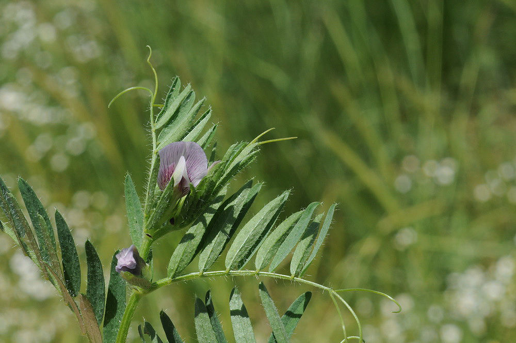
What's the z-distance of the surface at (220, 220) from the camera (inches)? 6.5
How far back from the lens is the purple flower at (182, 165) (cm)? 15.4
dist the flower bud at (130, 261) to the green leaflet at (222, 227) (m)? 0.023
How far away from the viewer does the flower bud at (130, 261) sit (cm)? 14.9
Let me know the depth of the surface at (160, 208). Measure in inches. 6.1
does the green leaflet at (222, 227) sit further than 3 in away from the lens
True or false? true
